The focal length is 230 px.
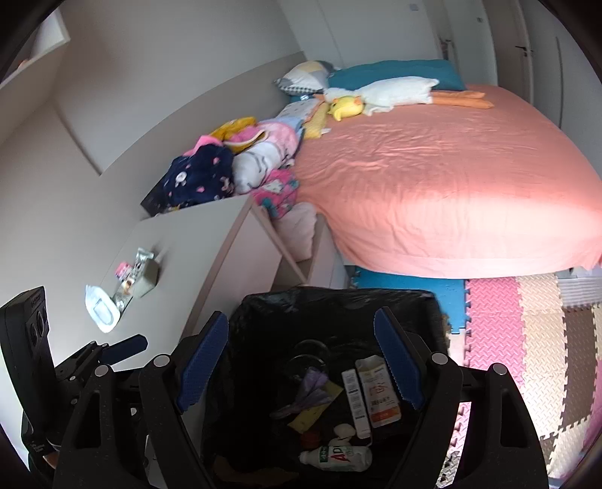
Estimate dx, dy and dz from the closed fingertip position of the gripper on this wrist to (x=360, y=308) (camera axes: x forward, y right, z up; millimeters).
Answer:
(184, 82, -42)

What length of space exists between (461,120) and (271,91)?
1247 millimetres

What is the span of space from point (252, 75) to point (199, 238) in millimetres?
1349

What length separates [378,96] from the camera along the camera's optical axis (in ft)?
3.557

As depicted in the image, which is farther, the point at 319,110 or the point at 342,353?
the point at 319,110

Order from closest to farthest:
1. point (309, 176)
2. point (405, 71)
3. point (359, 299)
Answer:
1. point (359, 299)
2. point (309, 176)
3. point (405, 71)

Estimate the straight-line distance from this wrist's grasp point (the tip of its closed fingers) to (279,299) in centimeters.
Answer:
24.4

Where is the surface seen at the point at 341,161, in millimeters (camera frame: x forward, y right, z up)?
(890, 164, 378)

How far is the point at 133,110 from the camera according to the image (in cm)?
53.3

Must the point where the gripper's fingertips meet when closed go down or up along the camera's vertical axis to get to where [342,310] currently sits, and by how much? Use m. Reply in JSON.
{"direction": "down", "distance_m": 0.047}

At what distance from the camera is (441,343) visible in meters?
0.217

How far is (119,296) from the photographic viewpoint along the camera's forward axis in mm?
361

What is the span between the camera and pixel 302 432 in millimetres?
364

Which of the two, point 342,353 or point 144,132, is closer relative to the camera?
point 342,353

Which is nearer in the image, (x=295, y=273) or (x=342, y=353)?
(x=342, y=353)

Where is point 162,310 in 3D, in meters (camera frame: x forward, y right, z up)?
(0.316, -0.223, -0.092)

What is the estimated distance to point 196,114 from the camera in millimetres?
808

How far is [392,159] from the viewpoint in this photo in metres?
0.799

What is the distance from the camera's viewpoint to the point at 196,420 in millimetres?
262

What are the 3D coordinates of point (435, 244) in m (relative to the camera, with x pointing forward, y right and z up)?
(0.725, 0.478, 0.032)

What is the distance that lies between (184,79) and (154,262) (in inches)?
34.61

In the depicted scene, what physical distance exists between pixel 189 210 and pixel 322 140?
84.0 cm

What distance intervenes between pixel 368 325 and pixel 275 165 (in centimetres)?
71.3

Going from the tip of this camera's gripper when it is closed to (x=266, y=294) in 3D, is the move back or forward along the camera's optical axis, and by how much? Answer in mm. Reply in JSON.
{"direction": "forward", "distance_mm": 245}

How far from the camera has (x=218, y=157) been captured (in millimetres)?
590

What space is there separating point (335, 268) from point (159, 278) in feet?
2.200

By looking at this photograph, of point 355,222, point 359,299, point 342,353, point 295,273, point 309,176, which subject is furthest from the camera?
point 309,176
